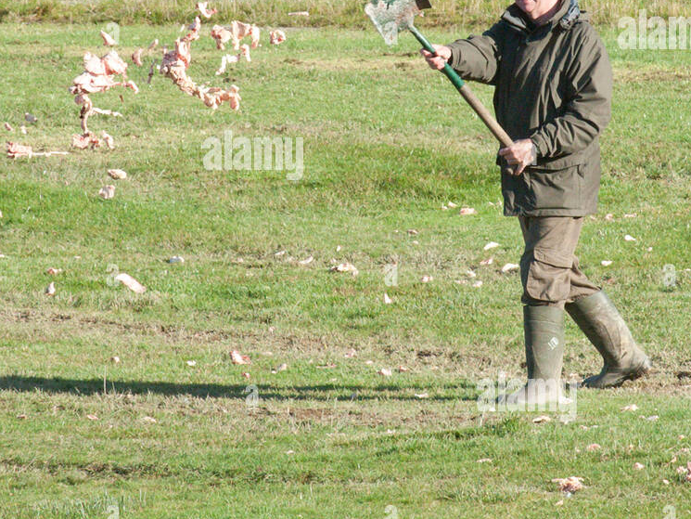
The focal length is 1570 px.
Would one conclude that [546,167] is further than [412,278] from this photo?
No

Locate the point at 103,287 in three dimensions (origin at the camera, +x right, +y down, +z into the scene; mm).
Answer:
(-1898, 220, 12255)

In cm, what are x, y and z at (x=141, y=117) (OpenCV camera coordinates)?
(-226, -157, 1726)

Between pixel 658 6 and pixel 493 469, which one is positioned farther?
pixel 658 6

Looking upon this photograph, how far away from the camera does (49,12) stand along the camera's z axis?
2283cm

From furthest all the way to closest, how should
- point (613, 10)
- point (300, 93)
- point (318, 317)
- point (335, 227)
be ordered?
point (613, 10) > point (300, 93) > point (335, 227) > point (318, 317)

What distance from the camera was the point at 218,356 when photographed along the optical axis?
34.1 ft

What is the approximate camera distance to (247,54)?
11.9 metres

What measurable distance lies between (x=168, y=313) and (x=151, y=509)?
16.2ft

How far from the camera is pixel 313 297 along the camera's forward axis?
39.2 ft

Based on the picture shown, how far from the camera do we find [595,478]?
699 cm

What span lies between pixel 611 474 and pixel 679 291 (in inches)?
199

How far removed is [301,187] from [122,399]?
6.31 metres

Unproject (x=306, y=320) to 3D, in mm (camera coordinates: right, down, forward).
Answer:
(-283, 444, 11427)

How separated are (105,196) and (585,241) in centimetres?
446

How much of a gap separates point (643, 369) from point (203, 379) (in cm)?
263

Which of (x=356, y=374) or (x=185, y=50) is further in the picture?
(x=185, y=50)

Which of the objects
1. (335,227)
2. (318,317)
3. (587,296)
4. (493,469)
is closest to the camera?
(493,469)

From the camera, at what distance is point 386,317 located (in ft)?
37.4

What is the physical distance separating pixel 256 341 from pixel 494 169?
514cm

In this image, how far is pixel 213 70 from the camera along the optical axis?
1919cm

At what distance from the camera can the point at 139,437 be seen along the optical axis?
26.7 ft

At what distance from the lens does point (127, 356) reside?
10.4 metres
